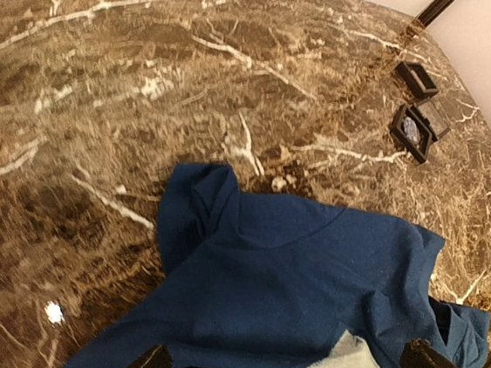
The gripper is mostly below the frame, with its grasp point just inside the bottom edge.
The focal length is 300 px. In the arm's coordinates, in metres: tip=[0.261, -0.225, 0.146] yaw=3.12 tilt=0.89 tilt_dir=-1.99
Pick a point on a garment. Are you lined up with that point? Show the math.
Garment: pixel (285, 292)
Where the gripper would land, going straight down: (212, 344)
Gap right in the picture ~ 0.054 m
Gap up in the picture ~ 0.038 m
Picture right, in the arm's axes = (cos(yaw), sin(yaw)) = (cos(3.12), sin(3.12)) = (-1.000, 0.022)
Picture up, in the arm's axes = (-sin(yaw), cos(yaw)) = (-0.022, -1.000)
Move = gap right * picture right + gap up * picture up = 0.054 * (-1.000, 0.022) + 0.038 * (-0.022, -1.000) = (-0.055, -0.037) m
New position = tip + move = (0.261, -0.225) + (-0.055, -0.037) = (0.206, -0.262) m
Length of the move = sqrt((-0.055)**2 + (-0.037)**2) = 0.066 m
Lined up (within 0.02 m)? 0.066 >= 0.02, so no
